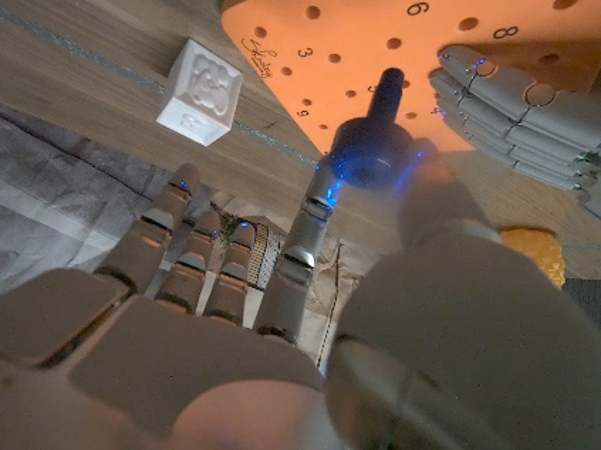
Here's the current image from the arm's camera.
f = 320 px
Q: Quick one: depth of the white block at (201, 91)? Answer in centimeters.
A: It's about 25.2 centimeters away.
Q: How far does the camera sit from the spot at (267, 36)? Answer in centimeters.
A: It's 22.5 centimeters away.
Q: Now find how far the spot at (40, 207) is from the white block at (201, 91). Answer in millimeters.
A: Roughly 382 millimeters in a straight line.
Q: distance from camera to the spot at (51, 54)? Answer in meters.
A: Close to 0.292 meters.
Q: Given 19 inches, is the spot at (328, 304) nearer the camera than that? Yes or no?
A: no
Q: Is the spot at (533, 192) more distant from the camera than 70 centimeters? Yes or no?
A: no
